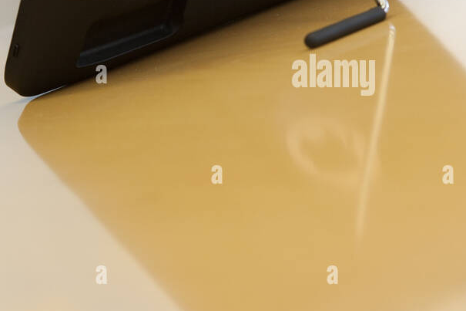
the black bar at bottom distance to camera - 68 centimetres
